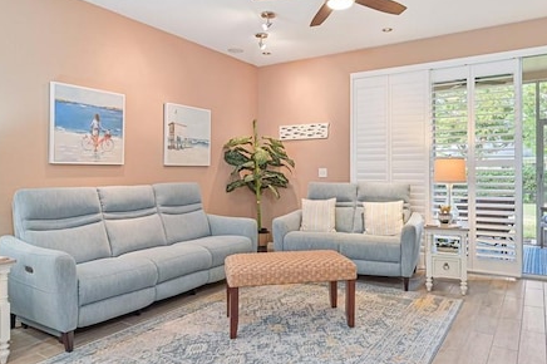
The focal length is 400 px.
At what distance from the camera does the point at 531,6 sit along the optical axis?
12.6 ft

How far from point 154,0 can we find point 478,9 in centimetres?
320

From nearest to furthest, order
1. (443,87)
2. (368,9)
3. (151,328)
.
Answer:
(151,328) < (368,9) < (443,87)

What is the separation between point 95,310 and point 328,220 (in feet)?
8.79

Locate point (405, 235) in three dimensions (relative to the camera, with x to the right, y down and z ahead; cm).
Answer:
(132, 53, 389)

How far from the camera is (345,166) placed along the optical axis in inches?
213

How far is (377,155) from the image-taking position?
5.09 metres

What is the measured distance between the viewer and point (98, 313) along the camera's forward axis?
2891 mm

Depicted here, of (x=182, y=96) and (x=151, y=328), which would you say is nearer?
(x=151, y=328)

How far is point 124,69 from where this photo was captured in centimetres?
421

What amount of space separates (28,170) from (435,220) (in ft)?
14.0

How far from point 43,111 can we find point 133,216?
48.1 inches

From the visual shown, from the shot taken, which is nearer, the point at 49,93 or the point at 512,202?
the point at 49,93

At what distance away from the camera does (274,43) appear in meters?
5.04

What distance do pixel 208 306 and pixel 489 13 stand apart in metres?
4.04

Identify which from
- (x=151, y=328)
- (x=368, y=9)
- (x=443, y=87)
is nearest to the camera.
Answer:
(x=151, y=328)

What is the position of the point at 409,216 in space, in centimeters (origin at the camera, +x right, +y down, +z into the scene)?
(161, 41, 463)

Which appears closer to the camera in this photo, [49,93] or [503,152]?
[49,93]

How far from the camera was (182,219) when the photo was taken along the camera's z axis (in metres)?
4.32

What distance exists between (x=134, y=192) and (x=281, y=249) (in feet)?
5.56

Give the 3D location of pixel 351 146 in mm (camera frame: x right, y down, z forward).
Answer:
(1056, -480, 5277)

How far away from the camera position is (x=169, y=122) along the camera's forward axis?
4732 mm

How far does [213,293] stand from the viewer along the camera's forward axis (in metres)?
3.95
